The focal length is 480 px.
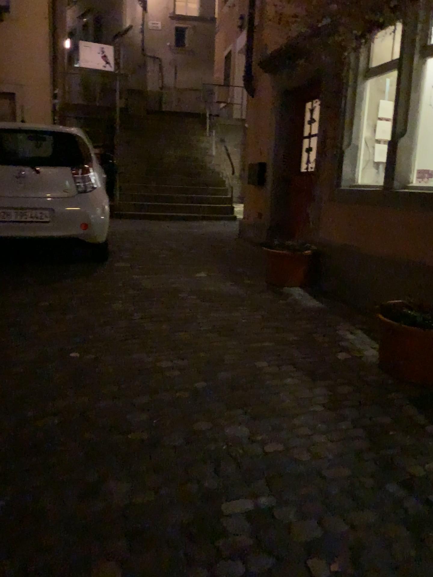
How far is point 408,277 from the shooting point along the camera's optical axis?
3.33m

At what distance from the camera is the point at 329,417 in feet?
7.89

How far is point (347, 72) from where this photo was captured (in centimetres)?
433

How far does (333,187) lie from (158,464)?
10.9ft

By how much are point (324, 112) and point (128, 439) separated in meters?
3.55

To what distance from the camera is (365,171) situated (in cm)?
441

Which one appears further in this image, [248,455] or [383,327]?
[383,327]

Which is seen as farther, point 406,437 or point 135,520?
point 406,437

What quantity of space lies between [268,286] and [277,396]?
2.07 metres

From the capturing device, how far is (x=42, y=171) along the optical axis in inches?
185

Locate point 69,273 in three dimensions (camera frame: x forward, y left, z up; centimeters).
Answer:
(477, 145, 9)

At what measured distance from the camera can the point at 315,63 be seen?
13.9 ft

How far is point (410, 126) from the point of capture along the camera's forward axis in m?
3.44

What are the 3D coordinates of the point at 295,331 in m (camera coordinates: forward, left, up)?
(3.51, -0.59, -0.36)

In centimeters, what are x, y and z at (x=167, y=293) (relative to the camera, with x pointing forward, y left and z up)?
(427, 43, -10)

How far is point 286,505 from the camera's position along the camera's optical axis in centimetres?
181

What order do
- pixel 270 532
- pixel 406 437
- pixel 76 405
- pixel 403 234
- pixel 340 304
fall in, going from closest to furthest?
pixel 270 532
pixel 406 437
pixel 76 405
pixel 403 234
pixel 340 304

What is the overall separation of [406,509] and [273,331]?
1794 mm

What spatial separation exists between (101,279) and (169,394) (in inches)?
89.7

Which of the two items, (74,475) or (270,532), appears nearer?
(270,532)

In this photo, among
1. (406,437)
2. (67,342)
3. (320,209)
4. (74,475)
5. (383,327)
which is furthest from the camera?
(320,209)

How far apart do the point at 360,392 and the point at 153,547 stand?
1.49 m

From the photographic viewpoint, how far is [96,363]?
291 cm
